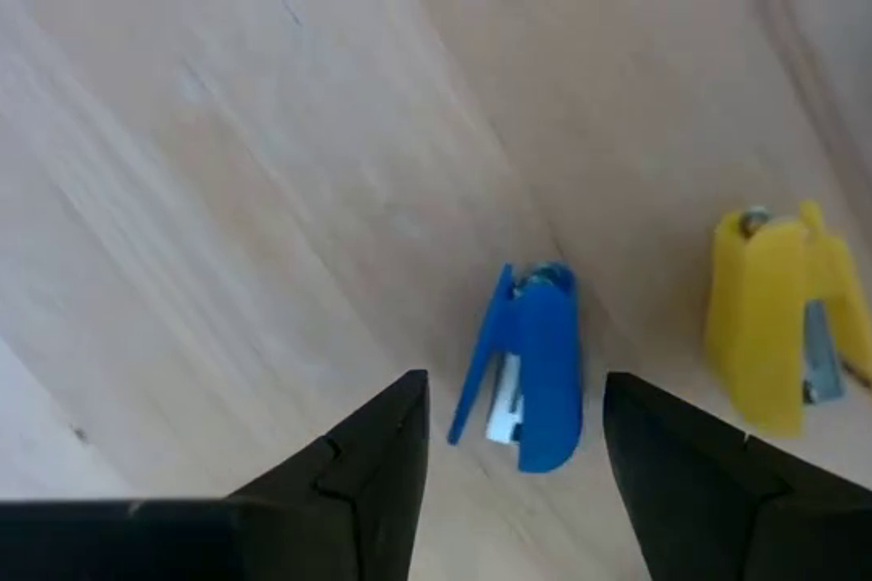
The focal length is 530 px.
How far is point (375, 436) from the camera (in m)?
0.076
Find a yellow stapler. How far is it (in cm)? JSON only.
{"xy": [792, 333], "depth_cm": 8.5}
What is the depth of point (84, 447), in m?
0.147
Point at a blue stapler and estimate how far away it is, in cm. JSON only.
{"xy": [530, 323], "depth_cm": 9.7}
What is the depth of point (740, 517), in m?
0.062
